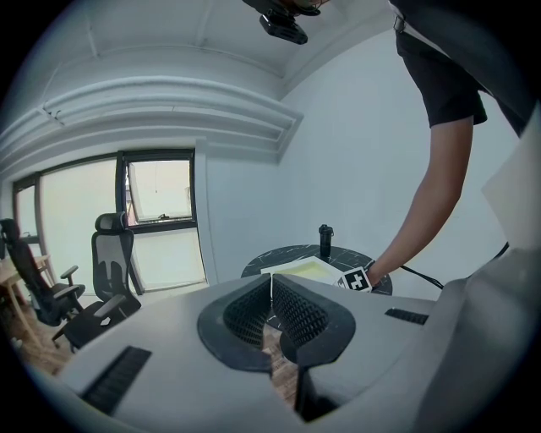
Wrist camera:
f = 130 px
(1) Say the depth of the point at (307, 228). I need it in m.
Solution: About 1.34 meters
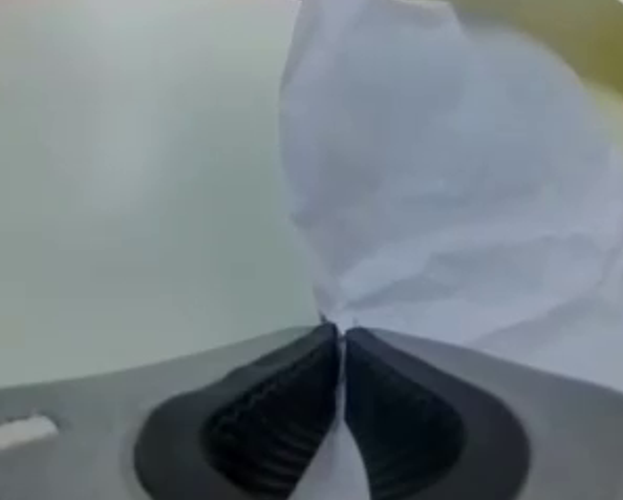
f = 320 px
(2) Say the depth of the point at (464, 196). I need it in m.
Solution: About 0.12 meters
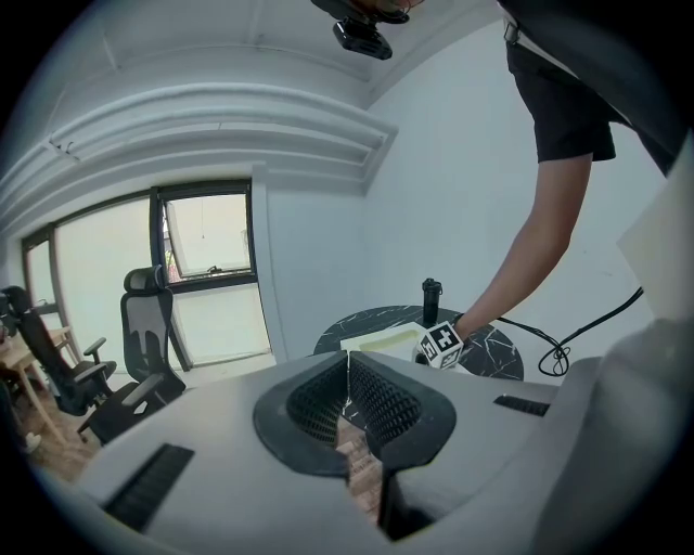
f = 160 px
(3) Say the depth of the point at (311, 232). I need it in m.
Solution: About 1.33 meters
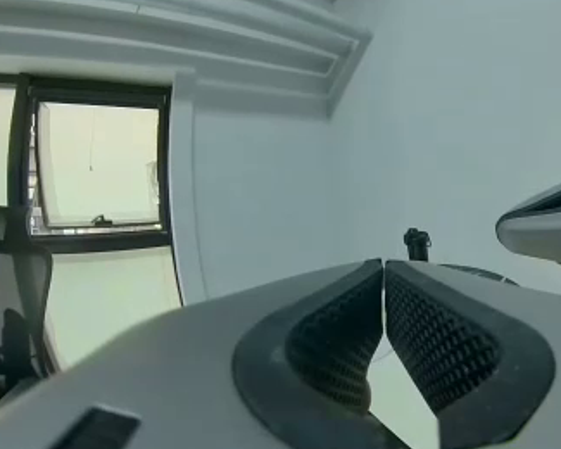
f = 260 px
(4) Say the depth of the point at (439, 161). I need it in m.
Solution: About 1.02 meters
